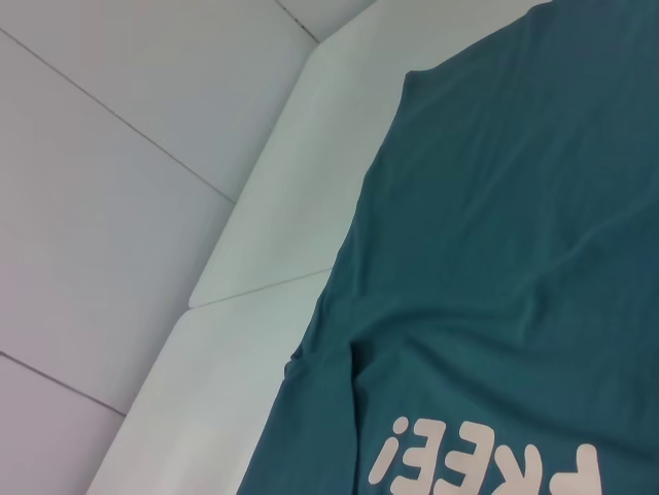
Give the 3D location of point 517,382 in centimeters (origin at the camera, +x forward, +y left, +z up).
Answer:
(39.1, -11.4, -8.2)

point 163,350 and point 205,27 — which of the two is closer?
point 163,350

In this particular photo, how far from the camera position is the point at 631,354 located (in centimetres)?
34.3

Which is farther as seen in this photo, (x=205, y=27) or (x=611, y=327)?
(x=205, y=27)

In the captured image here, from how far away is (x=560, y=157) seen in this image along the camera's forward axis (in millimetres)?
480

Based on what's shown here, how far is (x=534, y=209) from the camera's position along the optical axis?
18.44 inches

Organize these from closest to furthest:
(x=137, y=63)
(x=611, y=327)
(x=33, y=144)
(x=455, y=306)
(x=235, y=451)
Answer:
(x=611, y=327)
(x=455, y=306)
(x=235, y=451)
(x=33, y=144)
(x=137, y=63)

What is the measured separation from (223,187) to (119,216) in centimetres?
18.9

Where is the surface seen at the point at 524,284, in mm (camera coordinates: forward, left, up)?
(433, -131, -23)

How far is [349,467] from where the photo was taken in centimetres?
46.1

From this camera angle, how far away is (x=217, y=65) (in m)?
1.073

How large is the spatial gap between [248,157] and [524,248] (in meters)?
0.719

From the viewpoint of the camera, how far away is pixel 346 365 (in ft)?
1.719

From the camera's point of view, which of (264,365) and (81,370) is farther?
(81,370)

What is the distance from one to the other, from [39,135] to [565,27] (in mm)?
684

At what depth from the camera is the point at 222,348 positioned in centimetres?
76.0

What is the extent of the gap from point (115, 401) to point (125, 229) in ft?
0.818

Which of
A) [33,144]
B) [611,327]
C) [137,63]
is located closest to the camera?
[611,327]

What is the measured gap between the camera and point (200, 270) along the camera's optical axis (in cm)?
100.6

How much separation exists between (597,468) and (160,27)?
933 millimetres

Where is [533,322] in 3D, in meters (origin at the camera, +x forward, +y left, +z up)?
(0.408, -0.129, -0.046)

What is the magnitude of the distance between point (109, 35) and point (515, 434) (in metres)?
0.855

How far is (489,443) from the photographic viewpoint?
381 millimetres
